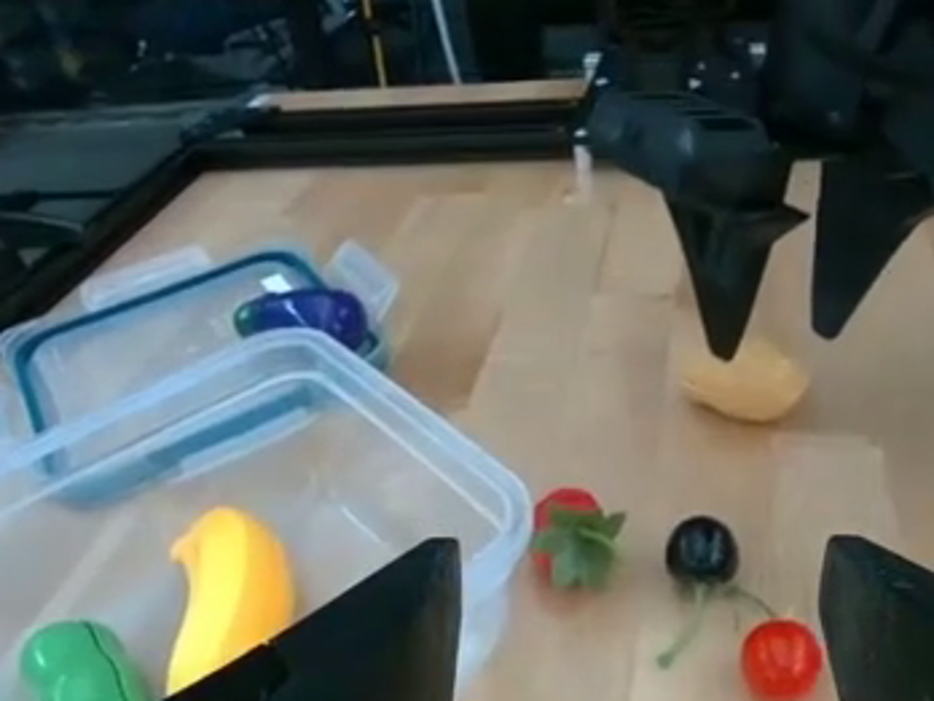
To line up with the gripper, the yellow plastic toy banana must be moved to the right in this image.
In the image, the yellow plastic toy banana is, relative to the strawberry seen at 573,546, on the left.
